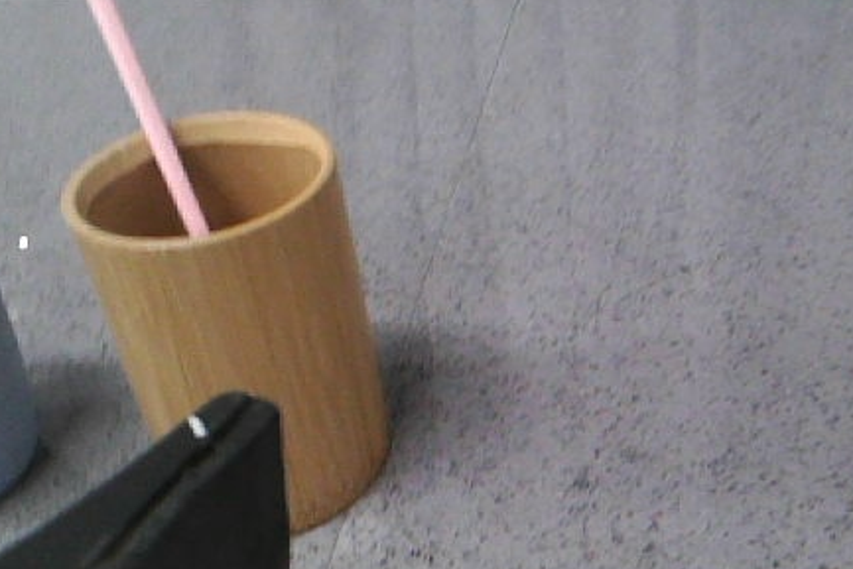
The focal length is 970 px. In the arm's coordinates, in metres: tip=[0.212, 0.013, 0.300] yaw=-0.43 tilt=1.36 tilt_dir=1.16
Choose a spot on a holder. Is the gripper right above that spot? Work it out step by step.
Holder: at (231, 306)
Where the gripper would land: below the picture
Error right in the picture ≈ -0.106 m
Error up in the picture ≈ 0.142 m
Picture right, in the arm's axes = (cos(yaw), sin(yaw)) = (cos(-0.43), sin(-0.43)) = (0.909, -0.417)
Picture up, in the arm's axes = (-sin(yaw), cos(yaw)) = (0.417, 0.909)
Move = error right · picture right + error up · picture up = -0.106 · (0.909, -0.417) + 0.142 · (0.417, 0.909) = (-0.037, 0.173) m
Goal = tip + move = (0.212, 0.013) + (-0.037, 0.173) = (0.175, 0.186) m
Distance to move = √((-0.037)² + 0.173²) = 0.177 m
Lined up (within 0.02 m)? 0.177 ≥ 0.02, so no
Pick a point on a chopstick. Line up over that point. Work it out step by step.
Chopstick: at (121, 48)
Where the gripper would land: below the picture
Error right in the picture ≈ -0.151 m
Error up in the picture ≈ 0.219 m
Picture right, in the arm's axes = (cos(yaw), sin(yaw)) = (cos(-0.43), sin(-0.43)) = (0.909, -0.417)
Picture up, in the arm's axes = (-sin(yaw), cos(yaw)) = (0.417, 0.909)
Move = error right · picture right + error up · picture up = -0.151 · (0.909, -0.417) + 0.219 · (0.417, 0.909) = (-0.046, 0.262) m
Goal = tip + move = (0.212, 0.013) + (-0.046, 0.262) = (0.166, 0.275) m
Distance to move = √((-0.046)² + 0.262²) = 0.266 m
Lined up before moving (within 0.02 m)? 0.266 ≥ 0.02, so no
